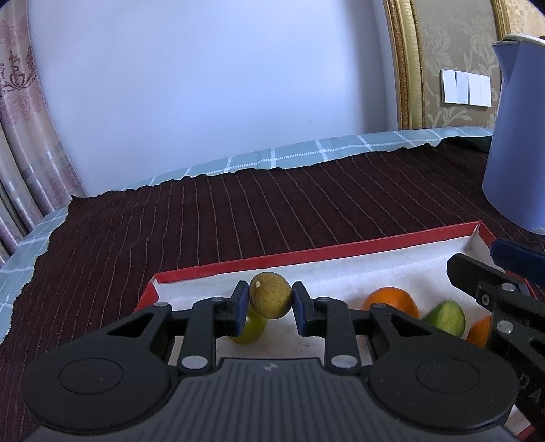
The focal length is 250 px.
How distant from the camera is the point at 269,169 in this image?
1.317ft

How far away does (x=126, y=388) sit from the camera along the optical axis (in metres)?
0.046

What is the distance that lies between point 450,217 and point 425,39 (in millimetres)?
482

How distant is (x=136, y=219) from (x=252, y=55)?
51.3 cm

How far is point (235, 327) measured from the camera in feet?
0.320

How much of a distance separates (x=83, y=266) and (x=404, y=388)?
403 millimetres

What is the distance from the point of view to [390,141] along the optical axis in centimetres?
43.2

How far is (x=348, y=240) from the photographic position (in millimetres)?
248

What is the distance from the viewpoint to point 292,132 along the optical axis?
70.1cm

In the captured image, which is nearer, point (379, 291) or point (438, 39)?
point (379, 291)

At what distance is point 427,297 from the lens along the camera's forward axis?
0.561ft

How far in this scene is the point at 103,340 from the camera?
63mm

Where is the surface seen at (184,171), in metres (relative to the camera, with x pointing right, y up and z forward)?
(-0.177, 0.114, 0.497)

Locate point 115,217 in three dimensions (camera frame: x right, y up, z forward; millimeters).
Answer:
(-276, 16, 396)

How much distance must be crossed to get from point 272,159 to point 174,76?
1.474 feet

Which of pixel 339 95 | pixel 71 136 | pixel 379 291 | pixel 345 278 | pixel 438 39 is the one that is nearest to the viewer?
pixel 379 291

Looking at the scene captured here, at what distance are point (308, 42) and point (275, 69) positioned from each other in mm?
119

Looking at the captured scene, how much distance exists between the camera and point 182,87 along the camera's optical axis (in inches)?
24.92

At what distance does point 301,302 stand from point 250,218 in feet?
0.684

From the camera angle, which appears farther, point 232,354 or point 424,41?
point 424,41

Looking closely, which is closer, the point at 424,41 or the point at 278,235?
the point at 278,235

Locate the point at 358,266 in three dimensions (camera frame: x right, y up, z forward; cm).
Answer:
(7.3, -3.3, 20.2)

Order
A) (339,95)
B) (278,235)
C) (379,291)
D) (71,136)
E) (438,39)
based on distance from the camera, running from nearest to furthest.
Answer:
(379,291)
(278,235)
(438,39)
(339,95)
(71,136)
